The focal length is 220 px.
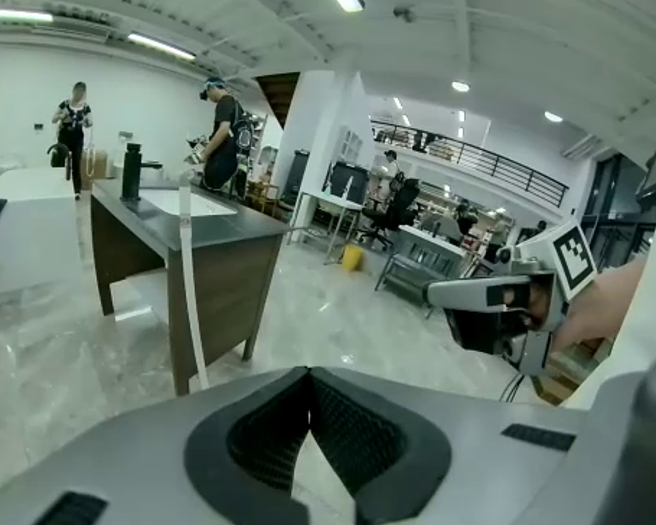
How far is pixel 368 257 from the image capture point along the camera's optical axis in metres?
2.802

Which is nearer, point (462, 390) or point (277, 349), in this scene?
point (277, 349)

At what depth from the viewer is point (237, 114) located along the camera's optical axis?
59.92 inches

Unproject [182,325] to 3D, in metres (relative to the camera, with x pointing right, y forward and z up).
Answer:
(-0.409, 0.527, -0.181)

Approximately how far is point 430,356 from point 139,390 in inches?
74.89

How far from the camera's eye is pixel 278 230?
2.363 feet

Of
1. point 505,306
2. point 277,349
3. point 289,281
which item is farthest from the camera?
point 289,281

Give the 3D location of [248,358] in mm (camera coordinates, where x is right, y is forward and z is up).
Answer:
(-407, 1040, -506)

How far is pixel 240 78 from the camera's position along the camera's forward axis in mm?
3350

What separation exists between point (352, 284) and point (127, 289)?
2040mm

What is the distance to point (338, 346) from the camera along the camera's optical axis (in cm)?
140.6

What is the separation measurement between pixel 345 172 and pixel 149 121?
3901mm

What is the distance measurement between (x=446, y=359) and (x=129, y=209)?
2.164 metres

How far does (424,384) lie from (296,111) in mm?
3791

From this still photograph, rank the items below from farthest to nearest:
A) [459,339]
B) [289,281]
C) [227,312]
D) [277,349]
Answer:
[289,281], [277,349], [227,312], [459,339]

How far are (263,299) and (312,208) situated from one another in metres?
2.215

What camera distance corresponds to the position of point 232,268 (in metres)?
0.640

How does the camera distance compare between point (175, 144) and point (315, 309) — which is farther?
point (175, 144)

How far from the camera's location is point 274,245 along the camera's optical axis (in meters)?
0.811

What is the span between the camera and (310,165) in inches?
109.39

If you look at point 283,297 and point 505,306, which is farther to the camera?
point 283,297

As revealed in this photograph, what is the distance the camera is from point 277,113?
4.154 meters

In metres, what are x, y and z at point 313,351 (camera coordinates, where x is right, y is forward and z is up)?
(-0.083, 1.292, -0.549)
